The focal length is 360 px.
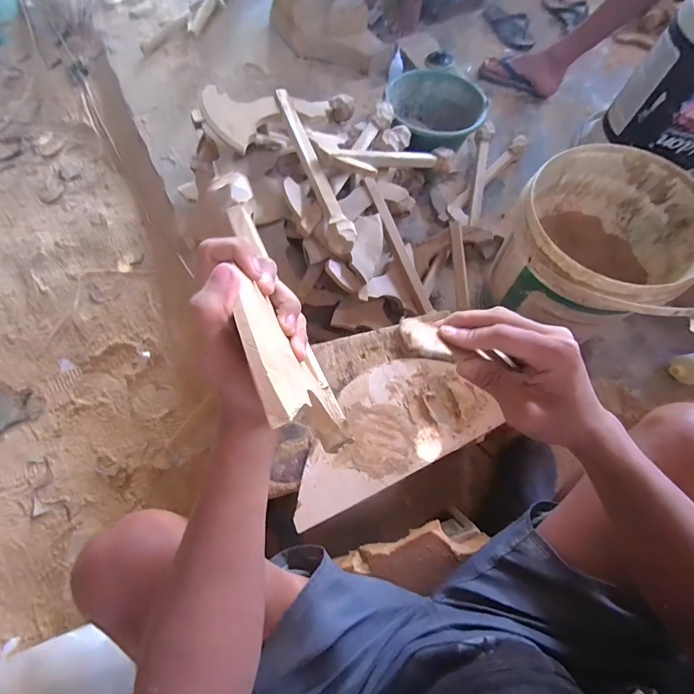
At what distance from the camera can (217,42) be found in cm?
125.3

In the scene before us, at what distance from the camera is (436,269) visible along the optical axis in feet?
2.927

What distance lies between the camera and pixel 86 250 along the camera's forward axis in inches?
41.69

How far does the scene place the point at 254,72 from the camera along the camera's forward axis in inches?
47.95

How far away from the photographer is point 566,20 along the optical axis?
1251 millimetres

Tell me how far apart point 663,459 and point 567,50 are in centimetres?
125.3

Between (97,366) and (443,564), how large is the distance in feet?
3.012

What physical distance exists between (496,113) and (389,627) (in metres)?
1.405

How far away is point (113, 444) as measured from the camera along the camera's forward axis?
834 mm

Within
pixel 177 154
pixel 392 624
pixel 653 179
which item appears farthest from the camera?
pixel 177 154

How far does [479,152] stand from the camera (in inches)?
39.64

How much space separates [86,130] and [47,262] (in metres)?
0.503

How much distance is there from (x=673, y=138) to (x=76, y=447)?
1.578 meters

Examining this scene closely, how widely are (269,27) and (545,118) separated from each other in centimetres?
100.8

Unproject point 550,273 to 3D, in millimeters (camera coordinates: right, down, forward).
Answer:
(326, -117, 581)

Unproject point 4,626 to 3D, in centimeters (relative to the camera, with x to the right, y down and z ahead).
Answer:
(-68.0, 55.5, 71.9)

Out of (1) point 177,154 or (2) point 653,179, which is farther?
(1) point 177,154

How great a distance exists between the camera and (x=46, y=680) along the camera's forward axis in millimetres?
437

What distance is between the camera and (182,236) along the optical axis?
0.977 meters

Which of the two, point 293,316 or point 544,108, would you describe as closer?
point 293,316

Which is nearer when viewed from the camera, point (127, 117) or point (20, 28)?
point (127, 117)

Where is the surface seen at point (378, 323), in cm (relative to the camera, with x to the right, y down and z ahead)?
(7.3, -5.4, 83.9)

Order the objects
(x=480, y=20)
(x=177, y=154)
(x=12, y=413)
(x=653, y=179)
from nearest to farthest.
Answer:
(x=653, y=179), (x=12, y=413), (x=177, y=154), (x=480, y=20)
